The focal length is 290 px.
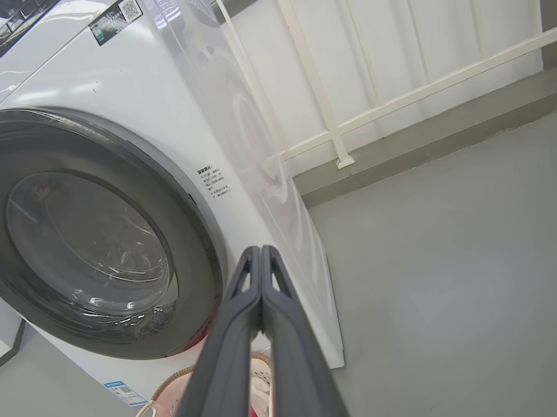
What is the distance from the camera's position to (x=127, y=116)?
1.118 ft

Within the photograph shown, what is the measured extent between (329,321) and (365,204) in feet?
1.965

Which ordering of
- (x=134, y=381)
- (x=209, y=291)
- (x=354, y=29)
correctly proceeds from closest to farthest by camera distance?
(x=209, y=291)
(x=134, y=381)
(x=354, y=29)

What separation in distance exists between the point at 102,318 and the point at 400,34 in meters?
1.314

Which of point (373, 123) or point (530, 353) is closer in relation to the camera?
point (530, 353)

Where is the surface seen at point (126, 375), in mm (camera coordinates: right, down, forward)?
(-348, 381, 593)

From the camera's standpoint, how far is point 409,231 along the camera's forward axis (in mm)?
848

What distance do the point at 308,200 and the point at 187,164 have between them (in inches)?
34.73

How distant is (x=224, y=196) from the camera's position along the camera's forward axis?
1.261ft

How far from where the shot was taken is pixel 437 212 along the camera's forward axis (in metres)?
0.868

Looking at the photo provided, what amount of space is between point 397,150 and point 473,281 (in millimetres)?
666

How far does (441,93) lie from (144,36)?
127.3cm

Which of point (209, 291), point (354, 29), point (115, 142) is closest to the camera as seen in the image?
point (115, 142)

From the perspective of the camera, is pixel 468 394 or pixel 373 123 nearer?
pixel 468 394

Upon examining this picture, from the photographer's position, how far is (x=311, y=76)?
1.153m

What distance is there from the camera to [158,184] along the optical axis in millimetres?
329

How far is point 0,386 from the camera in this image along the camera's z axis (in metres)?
1.090

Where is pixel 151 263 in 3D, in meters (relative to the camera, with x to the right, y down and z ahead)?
(-0.234, 0.101, 0.497)

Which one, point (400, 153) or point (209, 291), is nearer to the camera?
point (209, 291)

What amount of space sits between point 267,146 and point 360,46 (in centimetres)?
72.1

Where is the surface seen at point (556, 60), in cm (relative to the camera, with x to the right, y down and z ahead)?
(103.6, -55.3, 116.1)

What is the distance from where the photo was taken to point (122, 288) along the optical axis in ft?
1.737

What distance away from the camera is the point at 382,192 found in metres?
1.097
